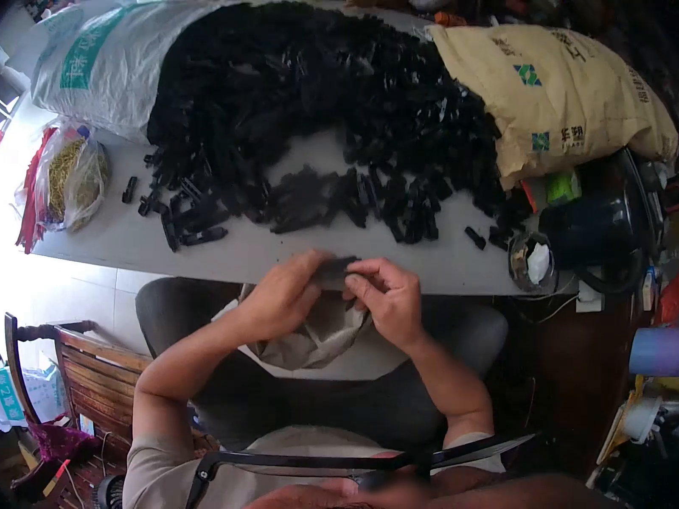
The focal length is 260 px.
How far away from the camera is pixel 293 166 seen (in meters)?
0.383

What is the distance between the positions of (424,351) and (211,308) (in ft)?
1.245

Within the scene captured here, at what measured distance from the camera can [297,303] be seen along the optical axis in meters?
0.291

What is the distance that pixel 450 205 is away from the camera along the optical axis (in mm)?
426

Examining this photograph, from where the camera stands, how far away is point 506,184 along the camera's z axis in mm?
415

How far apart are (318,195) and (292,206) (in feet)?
0.138

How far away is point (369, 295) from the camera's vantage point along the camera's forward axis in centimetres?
31.1

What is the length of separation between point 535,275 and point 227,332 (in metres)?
0.519

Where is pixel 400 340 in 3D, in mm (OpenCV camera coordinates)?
(80, 112, 320)

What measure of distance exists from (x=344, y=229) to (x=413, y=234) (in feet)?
0.354

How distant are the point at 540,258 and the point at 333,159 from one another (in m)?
0.424

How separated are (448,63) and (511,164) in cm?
23.9

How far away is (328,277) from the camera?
33.9 centimetres

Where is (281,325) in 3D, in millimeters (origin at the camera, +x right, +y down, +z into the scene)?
(-65, 81, 285)

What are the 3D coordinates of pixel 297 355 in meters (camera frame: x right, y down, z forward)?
(-0.084, 0.206, 0.502)

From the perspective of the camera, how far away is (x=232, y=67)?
1.027 ft

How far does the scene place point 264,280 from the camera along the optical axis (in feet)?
1.005

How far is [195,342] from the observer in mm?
282
